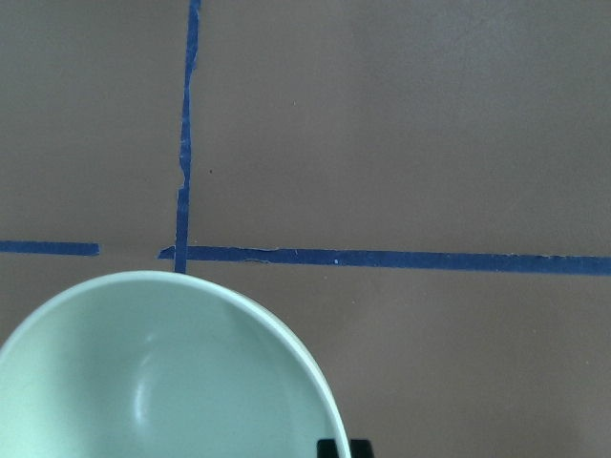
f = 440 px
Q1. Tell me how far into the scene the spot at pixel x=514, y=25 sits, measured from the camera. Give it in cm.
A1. 25.4

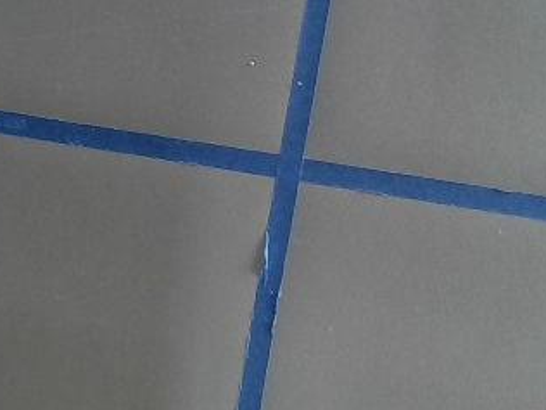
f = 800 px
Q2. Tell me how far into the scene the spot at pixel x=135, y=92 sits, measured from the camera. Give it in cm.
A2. 33.9

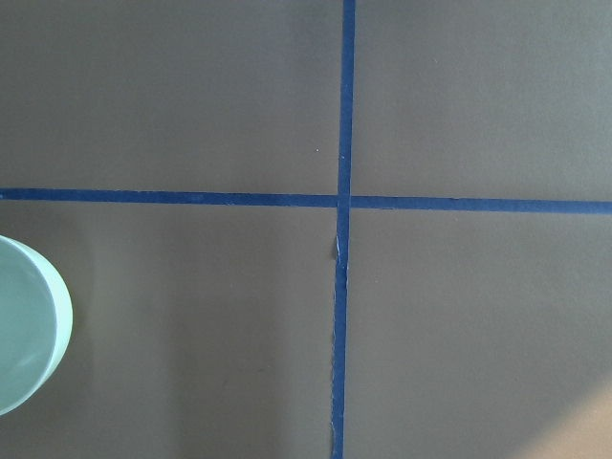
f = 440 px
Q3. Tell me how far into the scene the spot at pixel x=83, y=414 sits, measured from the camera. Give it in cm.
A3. 36.6

